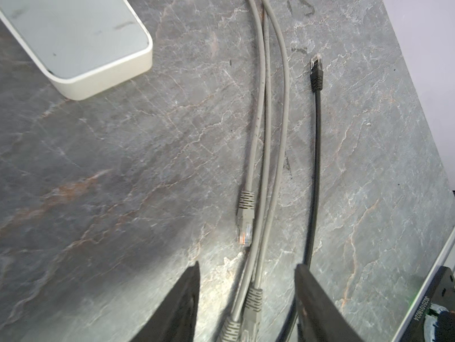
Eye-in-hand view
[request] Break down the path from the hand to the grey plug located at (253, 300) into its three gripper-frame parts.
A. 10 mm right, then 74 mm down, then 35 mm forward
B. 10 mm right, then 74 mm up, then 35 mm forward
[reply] A. 10 mm right, then 74 mm down, then 35 mm forward
